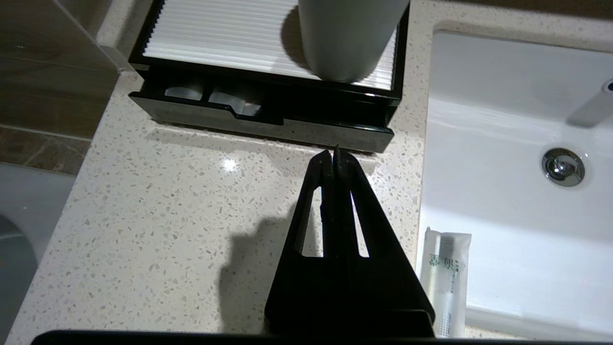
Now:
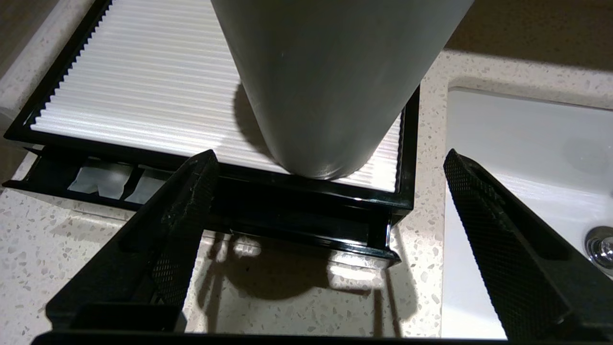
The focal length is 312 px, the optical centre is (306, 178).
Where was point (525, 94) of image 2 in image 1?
[493, 34]
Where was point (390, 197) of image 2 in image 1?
[387, 93]
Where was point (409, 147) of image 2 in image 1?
[400, 63]
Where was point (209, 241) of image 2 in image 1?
[258, 141]
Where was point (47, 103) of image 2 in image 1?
[149, 38]
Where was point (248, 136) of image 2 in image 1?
[293, 57]
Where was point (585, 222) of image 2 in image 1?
[543, 145]
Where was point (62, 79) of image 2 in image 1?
[158, 17]
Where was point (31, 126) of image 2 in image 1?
[143, 54]
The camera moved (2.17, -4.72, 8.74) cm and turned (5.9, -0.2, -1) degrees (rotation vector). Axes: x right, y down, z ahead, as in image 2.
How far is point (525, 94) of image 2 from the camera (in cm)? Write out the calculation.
In image 1: (493, 34)
Lens distortion: small
Corrected for the turn = (493, 34) rotated by (-5.9, 0.2, 1) degrees = (489, 74)
Parallax in x = 489 - 525 = -36 px
Pixels from centre = 489 - 306 = 183 px
Depth = (focal length × move right - pixels from centre × move ahead) / parallax = (312 × 2.17 - 183 × 8.74) / (-36) = (677.04 - 1599.42) / (-36) = -922.38 / (-36) = 25.6 cm
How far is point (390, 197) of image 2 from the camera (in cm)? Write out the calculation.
In image 1: (387, 93)
Lens distortion: small
Corrected for the turn = (387, 93) rotated by (-5.9, 0.2, 1) degrees = (388, 128)
Parallax in y = 128 - 197 = -69 px
Pixels from centre = 128 - 178 = -50 px
Depth = (focal length × move down - pixels from centre × move ahead) / parallax = (312 × (-4.72) - (-50) × 8.74) / (-69) = (-1472.64 - (-437)) / (-69) = -1035.64 / (-69) = 15.0 cm
